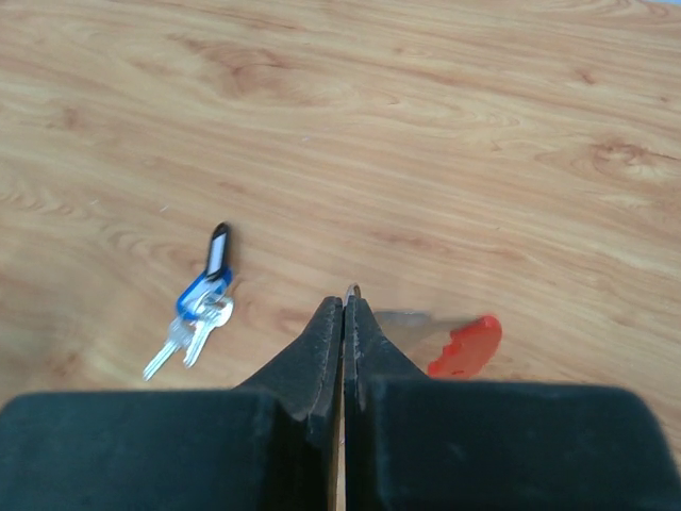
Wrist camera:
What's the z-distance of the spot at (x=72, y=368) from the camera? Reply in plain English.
From the lens, the spot at (x=72, y=368) is about 13.0 in away.
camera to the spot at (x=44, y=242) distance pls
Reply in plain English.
The distance from the camera to the spot at (x=44, y=242) comes out to 14.6 in.
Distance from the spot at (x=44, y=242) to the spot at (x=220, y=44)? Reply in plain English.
The spot at (x=220, y=44) and the spot at (x=44, y=242) are 9.1 in apart.
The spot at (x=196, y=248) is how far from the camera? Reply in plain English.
The spot at (x=196, y=248) has a depth from the camera of 13.7 in.
